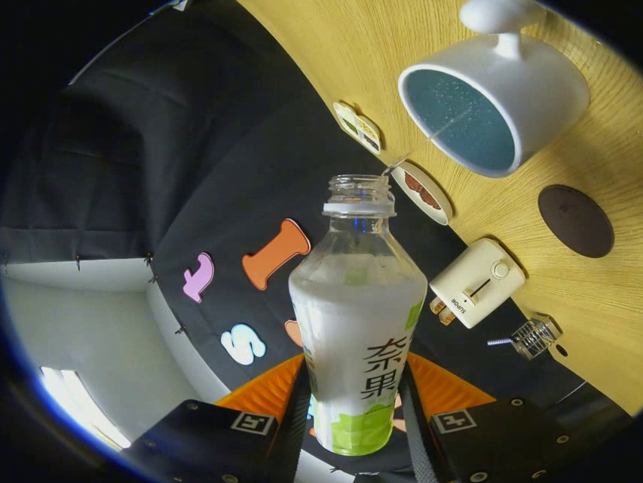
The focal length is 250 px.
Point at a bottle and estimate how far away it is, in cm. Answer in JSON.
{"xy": [357, 324], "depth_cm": 8.7}
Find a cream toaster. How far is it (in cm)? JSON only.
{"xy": [477, 284], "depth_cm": 39.3}
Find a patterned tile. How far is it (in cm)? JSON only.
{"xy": [359, 128], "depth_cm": 51.4}
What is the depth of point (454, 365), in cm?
67.8
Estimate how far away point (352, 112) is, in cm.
45.9
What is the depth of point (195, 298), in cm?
103.8
